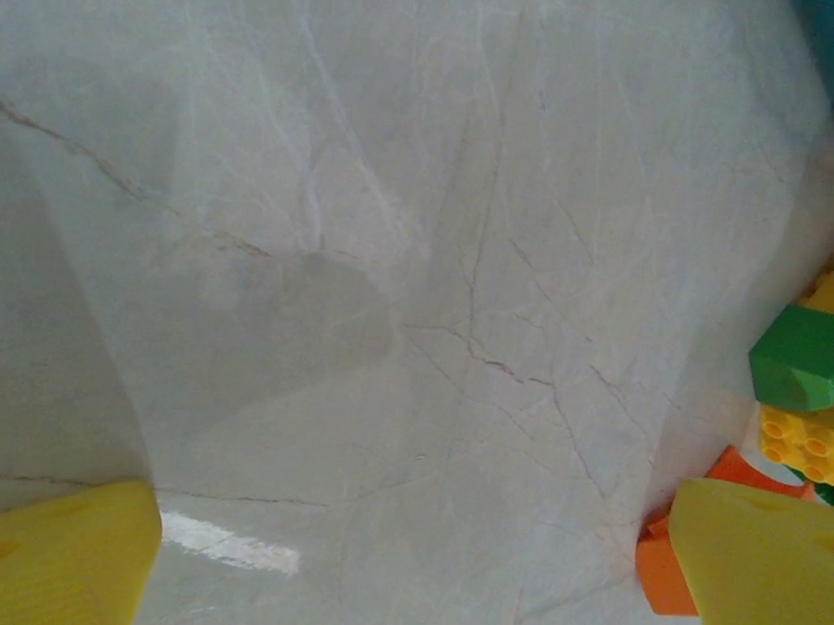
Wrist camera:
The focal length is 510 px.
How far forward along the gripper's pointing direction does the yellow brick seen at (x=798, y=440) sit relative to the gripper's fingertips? Around 10.4 centimetres to go.
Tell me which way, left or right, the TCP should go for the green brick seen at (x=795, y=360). Right, that's it.
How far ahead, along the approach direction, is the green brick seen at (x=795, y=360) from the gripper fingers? 9.9 centimetres.
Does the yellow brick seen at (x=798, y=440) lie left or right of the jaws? Hmm, right.
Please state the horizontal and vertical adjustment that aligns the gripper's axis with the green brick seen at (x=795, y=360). To center the green brick seen at (x=795, y=360) on the tool axis, the gripper moves 14.8 centimetres right and 2.9 centimetres down.
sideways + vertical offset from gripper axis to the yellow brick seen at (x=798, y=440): It's 16.7 centimetres right and 7.3 centimetres down in the gripper's frame.
